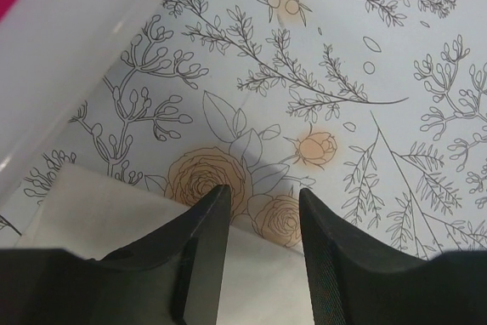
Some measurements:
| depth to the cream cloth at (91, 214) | 14.6 centimeters |
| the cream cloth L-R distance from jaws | left 7.5 centimeters |
